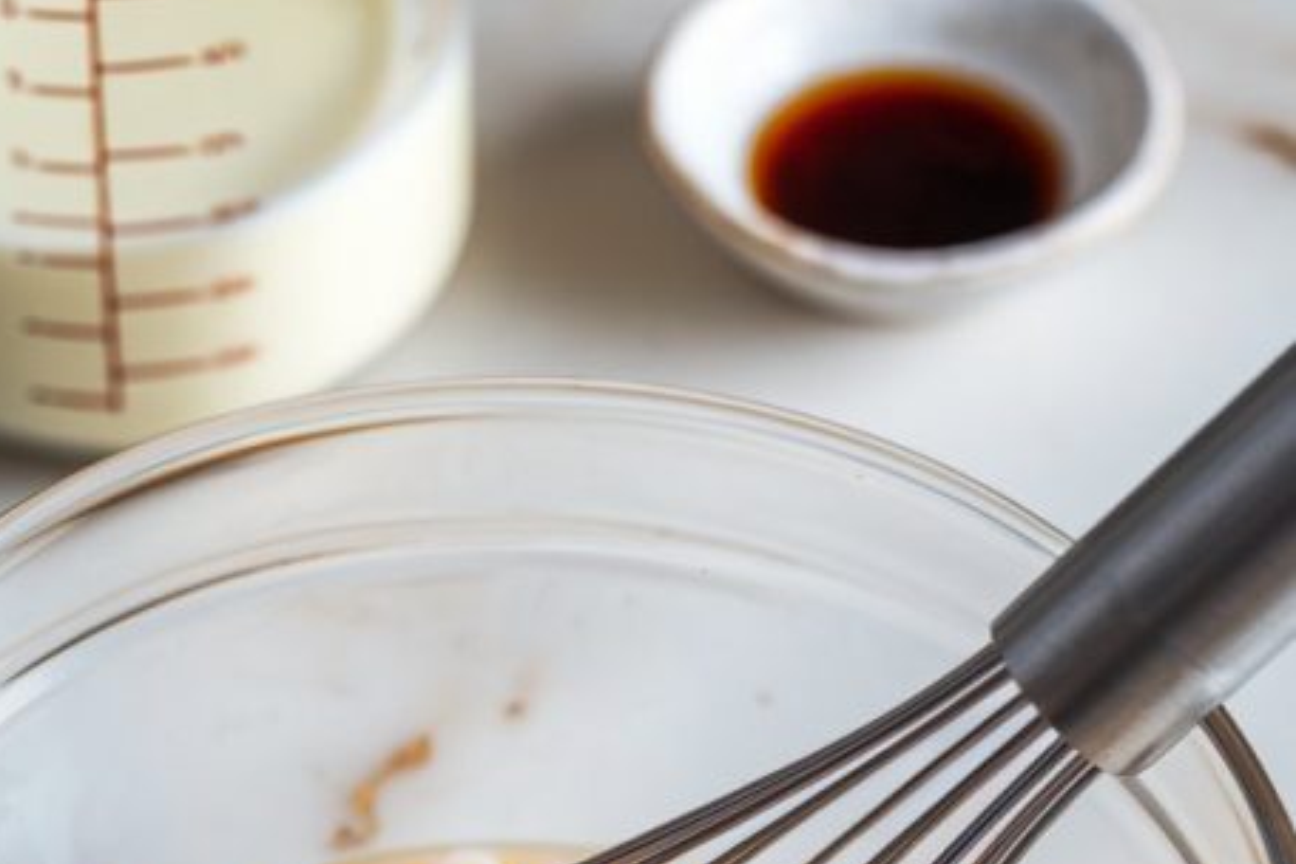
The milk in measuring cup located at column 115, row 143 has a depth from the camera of 75.3 cm.
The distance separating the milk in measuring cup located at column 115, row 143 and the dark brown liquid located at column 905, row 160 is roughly 13.5 cm.
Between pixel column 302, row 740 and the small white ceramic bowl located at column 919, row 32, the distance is 17.9 cm.
